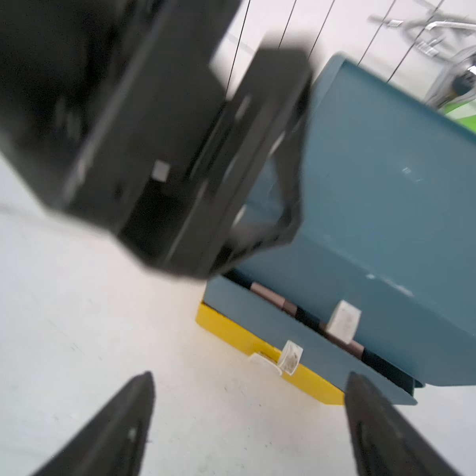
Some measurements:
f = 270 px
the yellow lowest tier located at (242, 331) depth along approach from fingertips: 14 cm.
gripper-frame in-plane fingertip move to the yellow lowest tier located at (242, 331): 1 cm to the left, then 12 cm down.
